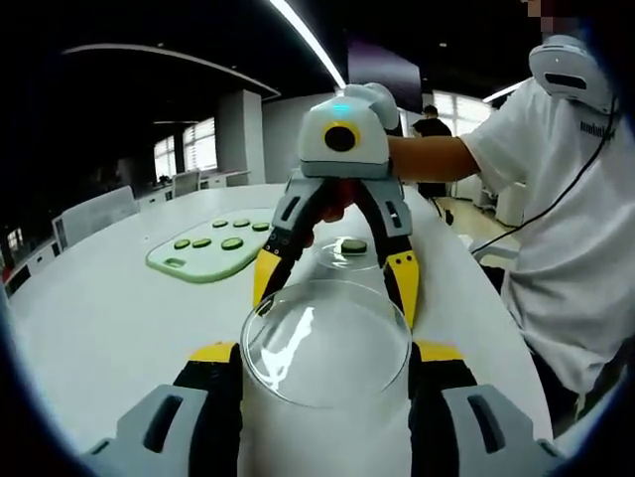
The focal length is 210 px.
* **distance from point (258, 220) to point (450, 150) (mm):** 351
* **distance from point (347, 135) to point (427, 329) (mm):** 152
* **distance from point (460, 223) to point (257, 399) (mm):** 3312
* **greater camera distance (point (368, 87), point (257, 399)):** point (368, 87)
